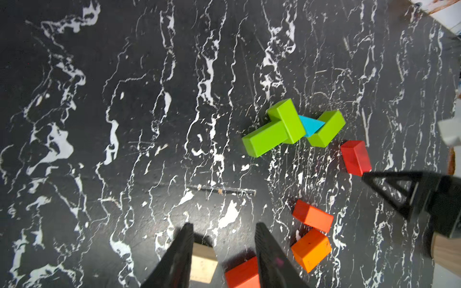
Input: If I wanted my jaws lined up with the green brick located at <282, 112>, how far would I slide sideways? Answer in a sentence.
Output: To be in line with the green brick located at <282, 112>, the fingertips should slide 8.3 cm right.
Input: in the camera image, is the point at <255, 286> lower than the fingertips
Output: Yes.
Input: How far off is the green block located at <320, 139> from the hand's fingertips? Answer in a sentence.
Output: The green block located at <320, 139> is located 23.4 cm from the end effector's fingertips.
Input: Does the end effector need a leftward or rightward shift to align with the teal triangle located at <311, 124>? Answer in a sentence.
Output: Horizontally, the teal triangle located at <311, 124> is offset from the gripper to the right.
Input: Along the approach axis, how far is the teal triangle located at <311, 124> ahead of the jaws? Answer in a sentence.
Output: The axial distance from the jaws to the teal triangle located at <311, 124> is 17.8 cm.
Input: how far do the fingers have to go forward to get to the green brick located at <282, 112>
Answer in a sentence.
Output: Along the gripper's pointing direction, the green brick located at <282, 112> lies ahead of the fingertips by 16.9 cm.
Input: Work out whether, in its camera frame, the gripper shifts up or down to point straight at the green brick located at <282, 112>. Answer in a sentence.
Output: From the wrist cam's viewpoint, getting the tool on the green brick located at <282, 112> means going up.
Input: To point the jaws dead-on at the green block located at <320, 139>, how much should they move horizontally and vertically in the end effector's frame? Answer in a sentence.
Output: The in-plane displacement from the gripper axis to the green block located at <320, 139> amounts to 15.5 cm right and 2.8 cm down.
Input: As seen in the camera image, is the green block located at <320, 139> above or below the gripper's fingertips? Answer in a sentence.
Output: The green block located at <320, 139> appears above the gripper's fingertips in the camera image.
